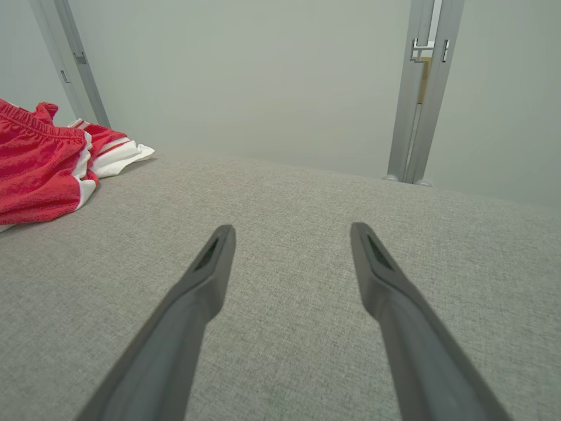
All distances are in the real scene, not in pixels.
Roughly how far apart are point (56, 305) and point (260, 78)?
0.604 m

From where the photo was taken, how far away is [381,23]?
0.503 meters

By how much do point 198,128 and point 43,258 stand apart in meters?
0.647

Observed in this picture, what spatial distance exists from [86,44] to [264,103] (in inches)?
25.41

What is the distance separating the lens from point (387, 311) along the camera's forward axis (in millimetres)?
76

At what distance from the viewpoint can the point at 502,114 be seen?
0.488 metres

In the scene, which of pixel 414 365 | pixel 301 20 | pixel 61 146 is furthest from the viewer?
pixel 301 20

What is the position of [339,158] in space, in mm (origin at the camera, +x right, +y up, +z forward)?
(138, 123, 674)

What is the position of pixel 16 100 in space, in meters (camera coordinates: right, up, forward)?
(-0.713, 0.296, 0.745)

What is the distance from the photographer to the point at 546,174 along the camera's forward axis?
1.639 feet

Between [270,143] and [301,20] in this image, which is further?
[270,143]

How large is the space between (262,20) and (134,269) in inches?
23.01

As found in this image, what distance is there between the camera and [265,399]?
141 millimetres

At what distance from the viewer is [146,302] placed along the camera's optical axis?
19.6 cm

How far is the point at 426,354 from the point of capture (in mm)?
62

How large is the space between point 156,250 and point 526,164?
621mm

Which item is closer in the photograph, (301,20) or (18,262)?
(18,262)

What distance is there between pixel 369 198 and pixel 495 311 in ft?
0.501

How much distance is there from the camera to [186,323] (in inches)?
2.72

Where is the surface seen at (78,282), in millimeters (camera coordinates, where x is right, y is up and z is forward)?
(-155, -55, 217)

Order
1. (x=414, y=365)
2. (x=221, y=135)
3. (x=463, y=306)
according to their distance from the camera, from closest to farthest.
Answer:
(x=414, y=365) → (x=463, y=306) → (x=221, y=135)

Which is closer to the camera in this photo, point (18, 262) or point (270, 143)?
point (18, 262)

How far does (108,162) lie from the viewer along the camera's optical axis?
392 mm
